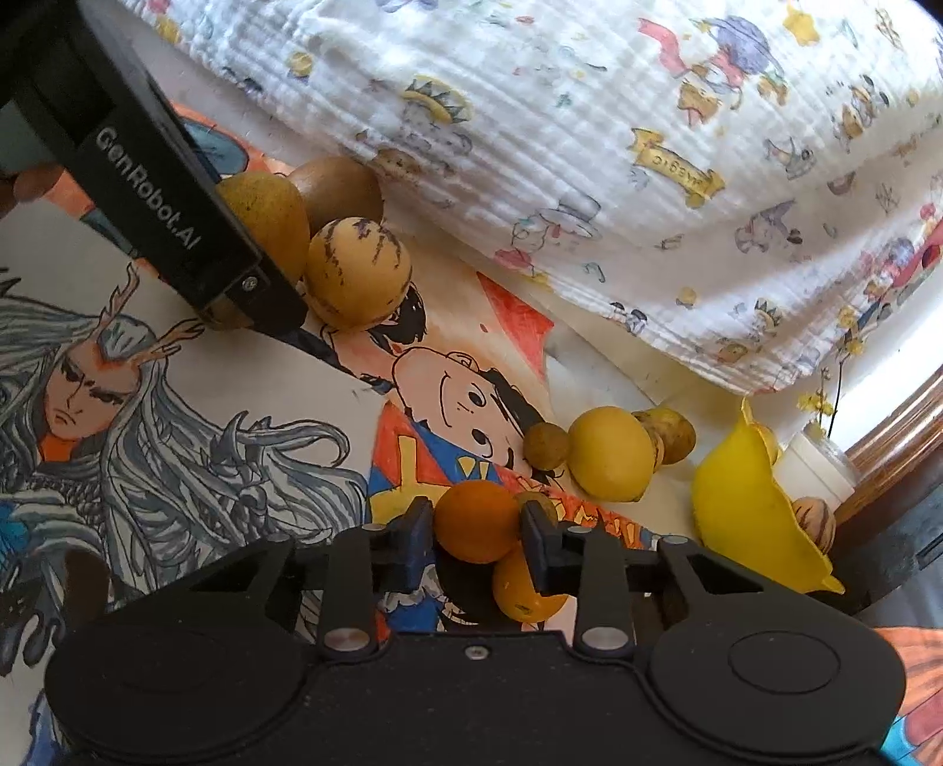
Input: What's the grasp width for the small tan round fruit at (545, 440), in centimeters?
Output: 2.6 cm.
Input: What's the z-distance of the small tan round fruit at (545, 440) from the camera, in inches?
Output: 9.6 in.
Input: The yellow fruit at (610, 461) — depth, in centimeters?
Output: 25.2 cm.
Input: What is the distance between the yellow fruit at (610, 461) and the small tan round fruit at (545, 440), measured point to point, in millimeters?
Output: 44 mm.
